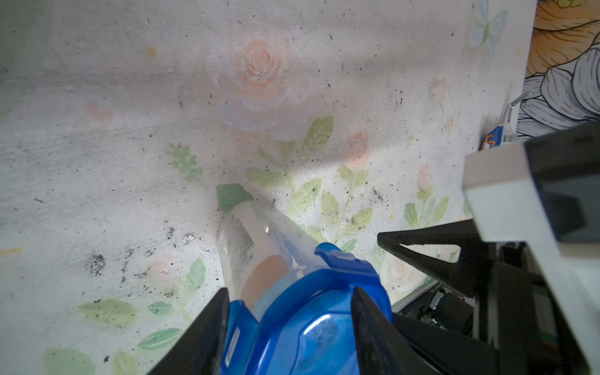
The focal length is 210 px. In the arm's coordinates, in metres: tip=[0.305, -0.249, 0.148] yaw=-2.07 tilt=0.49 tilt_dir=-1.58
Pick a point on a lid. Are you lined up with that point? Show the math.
Lid: pixel (308, 325)
Spot straight below the gripper: (235, 202)
Offset right in the image ≈ 0.005 m
Offset up in the image ≈ -0.009 m
Image right, in the arm's axes = (cos(yaw), sin(yaw)) = (cos(-2.07), sin(-2.07)) = (-0.479, -0.878)
Image up, in the arm's axes = (-sin(yaw), cos(yaw)) = (0.878, -0.479)
Move = offset right × image right + offset up × image up = 0.005 × (-0.479, -0.878) + (-0.009) × (0.878, -0.479) = (-0.010, 0.000) m
Target = tip + move = (0.305, -0.249) + (-0.010, 0.000) = (0.295, -0.249) m
Length of the move = √((-0.010)² + 0.000²) = 0.010 m
Lined up (within 0.02 m)? 0.010 < 0.02, so yes
